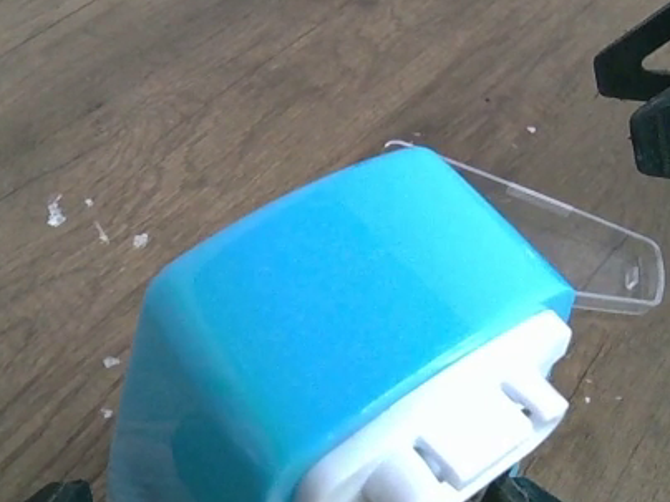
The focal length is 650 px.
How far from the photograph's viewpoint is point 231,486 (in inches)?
2.37

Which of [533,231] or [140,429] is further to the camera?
[533,231]

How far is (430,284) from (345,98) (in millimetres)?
322

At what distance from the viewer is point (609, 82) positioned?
0.240 m

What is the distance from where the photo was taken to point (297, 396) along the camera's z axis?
2.19 inches

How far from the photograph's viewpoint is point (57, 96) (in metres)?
0.354

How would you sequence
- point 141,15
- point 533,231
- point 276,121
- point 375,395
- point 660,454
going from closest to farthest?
point 375,395
point 660,454
point 533,231
point 276,121
point 141,15

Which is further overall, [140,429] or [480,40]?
[480,40]

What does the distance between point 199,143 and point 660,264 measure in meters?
0.237

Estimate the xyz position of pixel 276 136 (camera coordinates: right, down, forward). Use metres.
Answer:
(-0.032, -0.061, 0.351)

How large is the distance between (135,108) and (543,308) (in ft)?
1.076

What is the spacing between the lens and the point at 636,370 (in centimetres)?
28.8

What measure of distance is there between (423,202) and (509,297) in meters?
0.013

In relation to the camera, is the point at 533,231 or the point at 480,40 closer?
the point at 533,231

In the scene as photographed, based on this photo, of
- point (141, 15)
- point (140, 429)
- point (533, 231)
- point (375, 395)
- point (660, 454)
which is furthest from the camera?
point (141, 15)

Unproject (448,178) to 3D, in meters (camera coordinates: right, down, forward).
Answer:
(0.012, -0.008, 0.072)

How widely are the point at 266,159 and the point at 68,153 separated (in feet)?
0.337

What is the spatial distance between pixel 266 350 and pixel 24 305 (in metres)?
0.255

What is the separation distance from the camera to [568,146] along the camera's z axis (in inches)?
14.40

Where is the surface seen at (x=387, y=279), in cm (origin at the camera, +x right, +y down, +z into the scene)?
(0.5, 0.3, 6.3)

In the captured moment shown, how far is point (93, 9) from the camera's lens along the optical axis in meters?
0.402

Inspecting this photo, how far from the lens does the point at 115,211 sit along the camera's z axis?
311 mm

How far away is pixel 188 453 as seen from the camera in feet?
0.223
